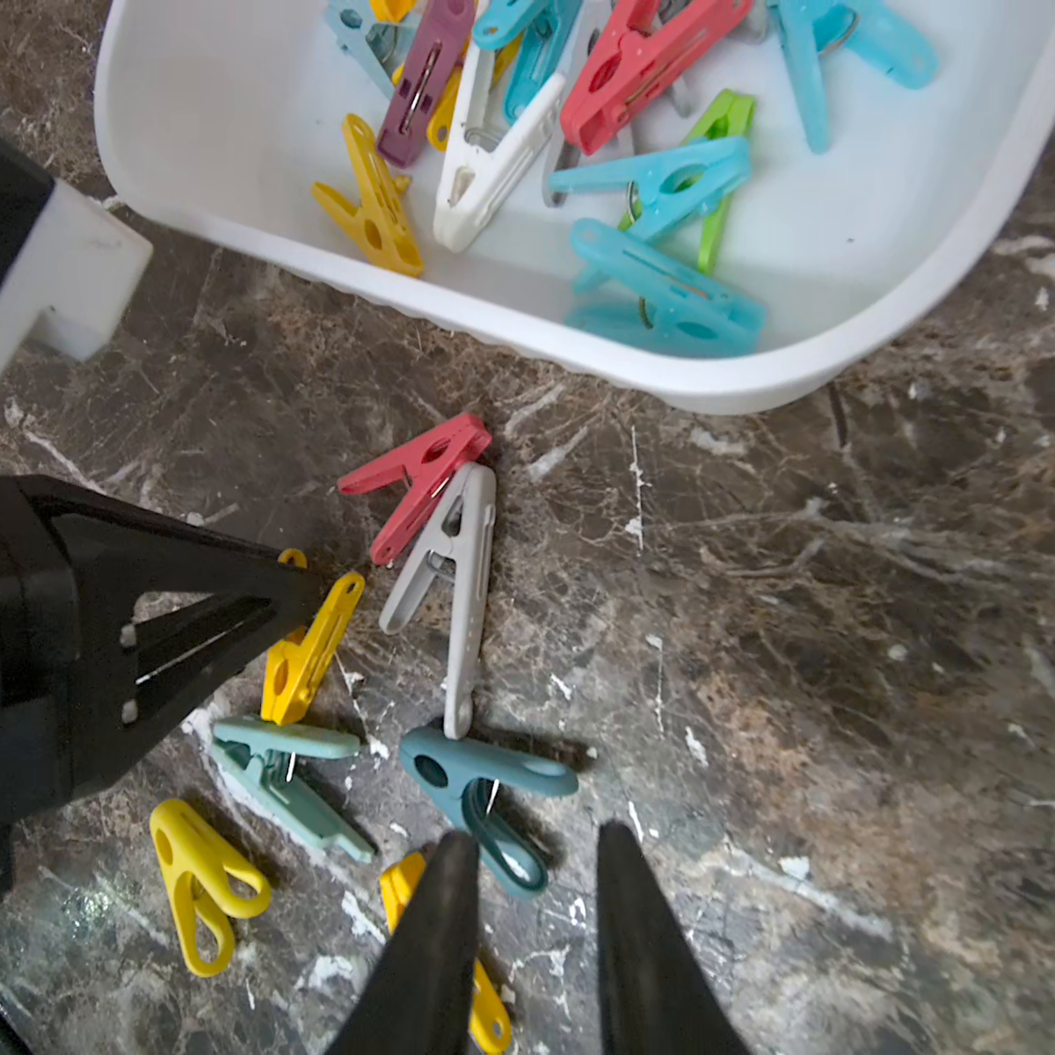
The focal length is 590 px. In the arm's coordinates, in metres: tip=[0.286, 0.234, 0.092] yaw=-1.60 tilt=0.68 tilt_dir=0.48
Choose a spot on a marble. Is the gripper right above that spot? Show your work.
Marble: at (970, 641)
Where the gripper would land: (640, 746)
Error right in the image ≈ 0.082 m
Error up in the image ≈ 0.030 m
Image right, in the arm's axes = (cos(yaw), sin(yaw)) = (cos(-1.60), sin(-1.60)) = (-0.029, -1.000)
Image up, in the arm's axes = (-sin(yaw), cos(yaw)) = (1.000, -0.029)
Move = error right × image right + error up × image up = 0.082 × (-0.029, -1.000) + 0.030 × (1.000, -0.029) = (0.028, -0.083) m
New position = tip + move = (0.286, 0.234) + (0.028, -0.083) = (0.314, 0.151) m
Length of the move = √(0.028² + (-0.083)²) = 0.088 m
Lined up (within 0.02 m)? 0.088 ≥ 0.02, so no
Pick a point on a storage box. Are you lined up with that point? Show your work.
Storage box: at (845, 238)
Where the gripper would land: (640, 746)
Error right in the image ≈ 0.058 m
Error up in the image ≈ 0.130 m
Image right, in the arm's axes = (cos(yaw), sin(yaw)) = (cos(-1.60), sin(-1.60)) = (-0.029, -1.000)
Image up, in the arm's axes = (-sin(yaw), cos(yaw)) = (1.000, -0.029)
Move = error right × image right + error up × image up = 0.058 × (-0.029, -1.000) + 0.130 × (1.000, -0.029) = (0.128, -0.062) m
New position = tip + move = (0.286, 0.234) + (0.128, -0.062) = (0.414, 0.172) m
Length of the move = √(0.128² + (-0.062)²) = 0.142 m
Lined up (within 0.02 m)? 0.142 ≥ 0.02, so no
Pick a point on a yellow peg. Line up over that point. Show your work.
Yellow peg: at (305, 653)
Where the gripper would land: (640, 746)
Error right in the image ≈ -0.111 m
Error up in the image ≈ 0.022 m
Image right, in the arm's axes = (cos(yaw), sin(yaw)) = (cos(-1.60), sin(-1.60)) = (-0.029, -1.000)
Image up, in the arm's axes = (-sin(yaw), cos(yaw)) = (1.000, -0.029)
Move = error right × image right + error up × image up = -0.111 × (-0.029, -1.000) + 0.022 × (1.000, -0.029) = (0.025, 0.110) m
New position = tip + move = (0.286, 0.234) + (0.025, 0.110) = (0.311, 0.344) m
Length of the move = √(0.025² + 0.110²) = 0.113 m
Lined up before the move (within 0.02 m)? 0.113 ≥ 0.02, so no
